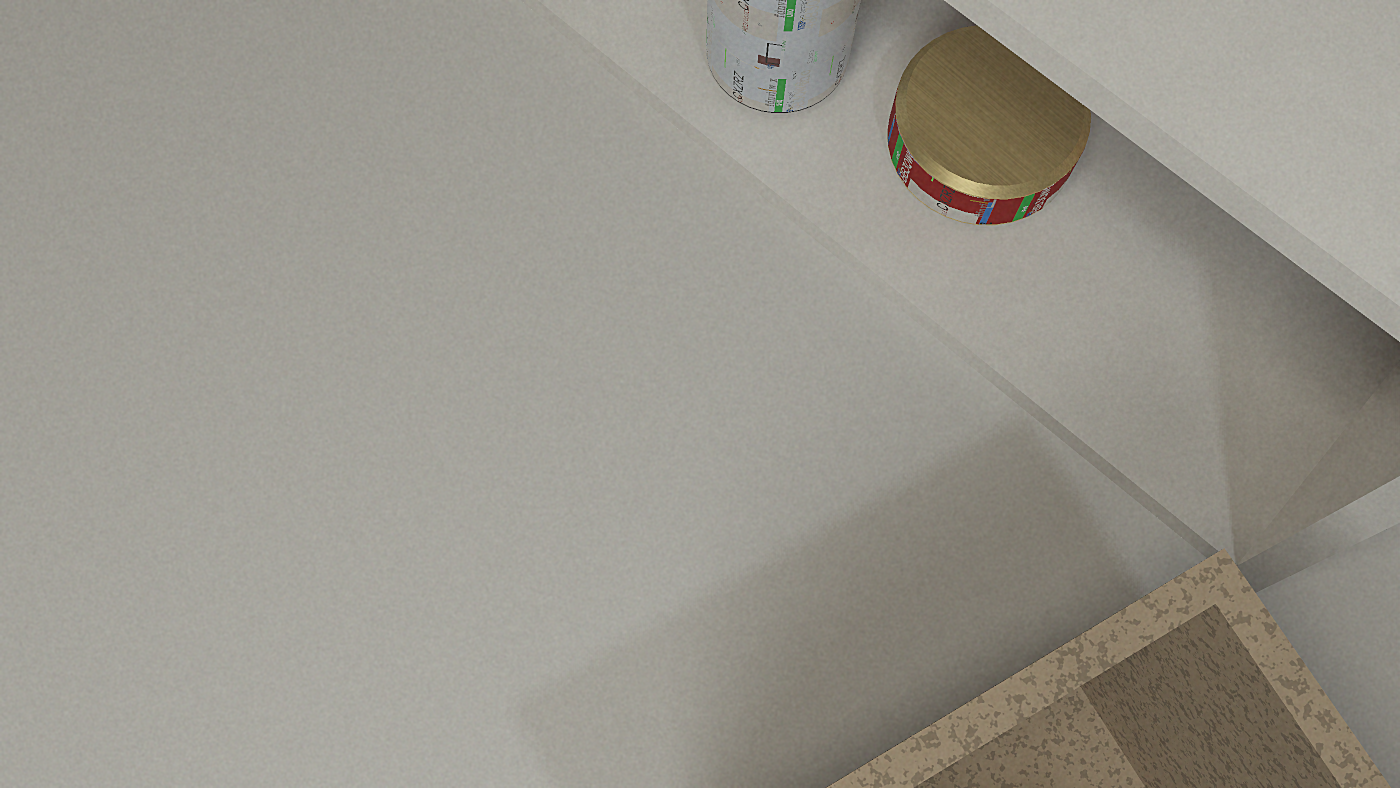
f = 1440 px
Q1. How far does the camera sit from the can located at (983,130) (metres)?
A1. 0.617

Q2. Camera-to-surface at (1348,745) range (metres)?
A2. 0.419

Q3. What depth would a depth sensor at the camera report for the surface at (449,763) (metres)?
A3. 0.579

Q4. does the surface at (948,125) sit further than 1 meter away from the lens
A4. nope

Q5. Taking depth into account, what's the distance between the surface at (449,763) and the can located at (983,130) (metres)?
A5. 0.346

Q6. Need depth of the surface at (508,421) from the camera. [metres]
A6. 0.625

